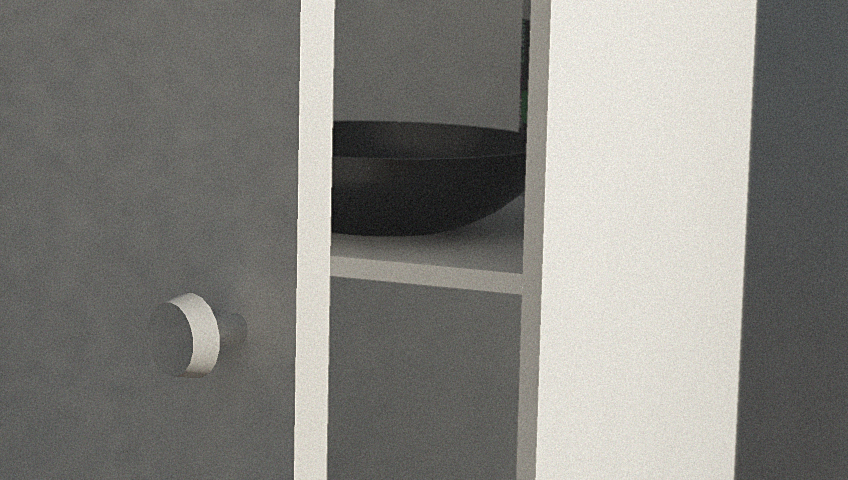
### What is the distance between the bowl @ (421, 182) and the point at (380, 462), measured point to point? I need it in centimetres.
36.4

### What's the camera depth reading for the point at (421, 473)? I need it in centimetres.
117.2

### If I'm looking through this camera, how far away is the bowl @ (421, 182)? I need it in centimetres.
84.7

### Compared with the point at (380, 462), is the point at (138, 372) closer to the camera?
Yes.

